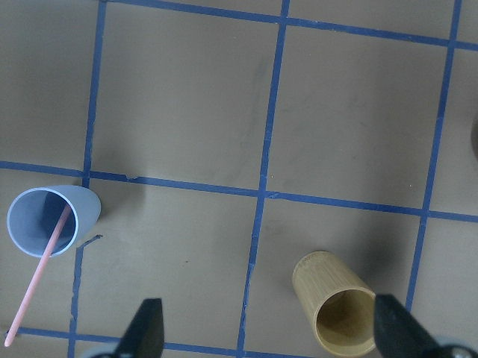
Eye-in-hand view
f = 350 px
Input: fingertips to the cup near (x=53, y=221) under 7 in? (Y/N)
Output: N
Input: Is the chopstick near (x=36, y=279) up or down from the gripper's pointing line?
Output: down
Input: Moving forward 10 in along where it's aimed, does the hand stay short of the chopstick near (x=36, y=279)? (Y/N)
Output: N
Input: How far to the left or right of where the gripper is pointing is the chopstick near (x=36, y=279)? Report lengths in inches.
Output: left 9.1
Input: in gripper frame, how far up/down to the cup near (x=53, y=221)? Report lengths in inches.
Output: down 1.2
